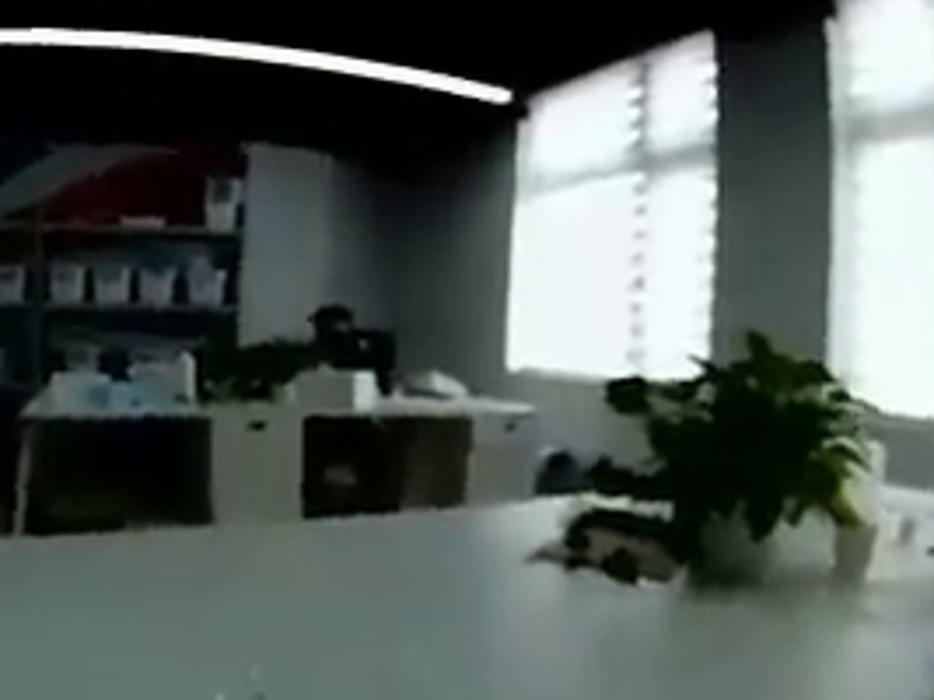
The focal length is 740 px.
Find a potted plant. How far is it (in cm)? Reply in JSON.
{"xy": [760, 435], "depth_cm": 100.6}
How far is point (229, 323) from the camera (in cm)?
550.3
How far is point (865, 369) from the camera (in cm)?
257.0
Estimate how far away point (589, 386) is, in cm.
410.6
